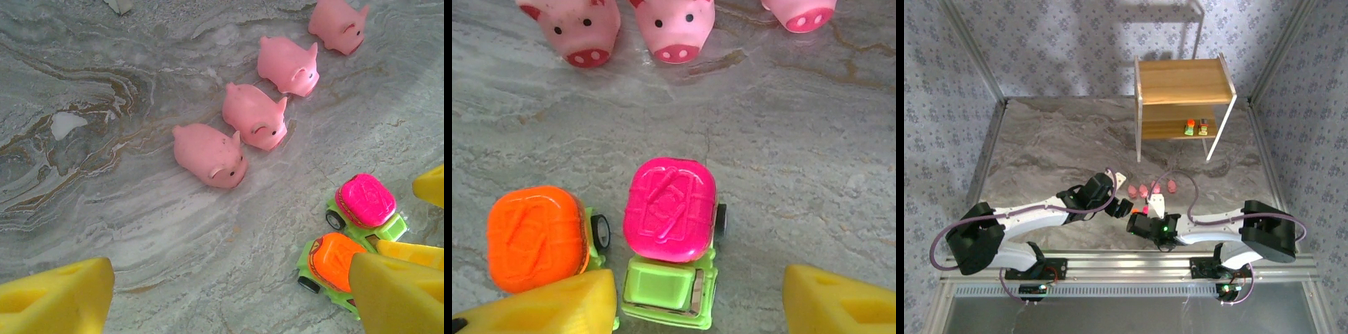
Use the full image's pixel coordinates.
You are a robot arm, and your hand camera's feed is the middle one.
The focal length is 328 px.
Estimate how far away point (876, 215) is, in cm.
11.5
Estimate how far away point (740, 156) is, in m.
0.12
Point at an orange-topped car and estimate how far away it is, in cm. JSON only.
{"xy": [536, 234], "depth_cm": 8.9}
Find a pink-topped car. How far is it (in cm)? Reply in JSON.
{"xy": [670, 209], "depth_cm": 8.9}
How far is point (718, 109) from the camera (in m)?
0.13
